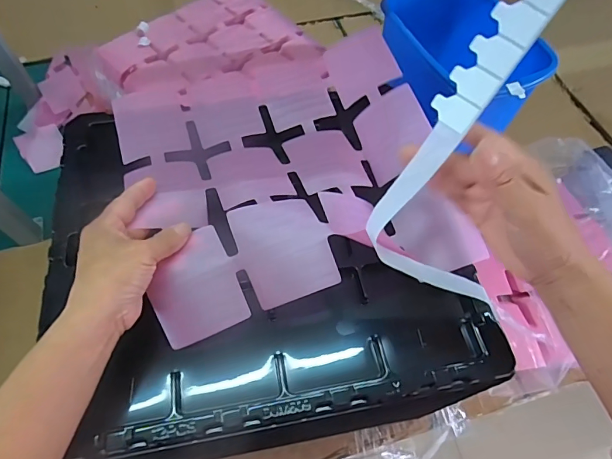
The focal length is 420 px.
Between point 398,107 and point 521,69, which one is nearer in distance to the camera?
point 398,107

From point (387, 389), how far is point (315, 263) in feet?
0.364

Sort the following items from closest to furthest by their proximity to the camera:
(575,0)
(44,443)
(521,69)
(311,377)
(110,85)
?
1. (44,443)
2. (311,377)
3. (521,69)
4. (110,85)
5. (575,0)

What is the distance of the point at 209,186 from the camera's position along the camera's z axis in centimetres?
39.9

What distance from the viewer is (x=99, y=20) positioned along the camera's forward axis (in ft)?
3.239

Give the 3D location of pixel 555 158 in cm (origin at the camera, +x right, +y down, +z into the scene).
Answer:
(39.9, -11.3, 67.2)

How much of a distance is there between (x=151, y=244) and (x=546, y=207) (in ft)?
0.901

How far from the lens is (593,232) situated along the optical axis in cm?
61.1

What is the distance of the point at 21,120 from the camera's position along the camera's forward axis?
0.799m

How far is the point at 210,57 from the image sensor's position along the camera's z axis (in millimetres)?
707

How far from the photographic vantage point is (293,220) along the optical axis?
1.151ft

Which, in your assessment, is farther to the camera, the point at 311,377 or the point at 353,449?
the point at 353,449

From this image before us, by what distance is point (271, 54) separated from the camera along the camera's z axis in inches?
28.02

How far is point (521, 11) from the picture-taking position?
244 mm

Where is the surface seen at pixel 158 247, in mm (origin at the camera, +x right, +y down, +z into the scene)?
(-116, 14, 324)

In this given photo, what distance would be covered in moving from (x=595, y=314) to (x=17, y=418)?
0.361m

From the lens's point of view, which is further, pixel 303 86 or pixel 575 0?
pixel 575 0

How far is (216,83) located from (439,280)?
1.104ft

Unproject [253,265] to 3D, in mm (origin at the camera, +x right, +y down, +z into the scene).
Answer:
(-44, 30, 344)

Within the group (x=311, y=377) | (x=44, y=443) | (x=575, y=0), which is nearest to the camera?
(x=44, y=443)

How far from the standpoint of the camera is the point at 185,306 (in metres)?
0.337

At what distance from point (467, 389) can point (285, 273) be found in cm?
17.3

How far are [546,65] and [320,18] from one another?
573mm
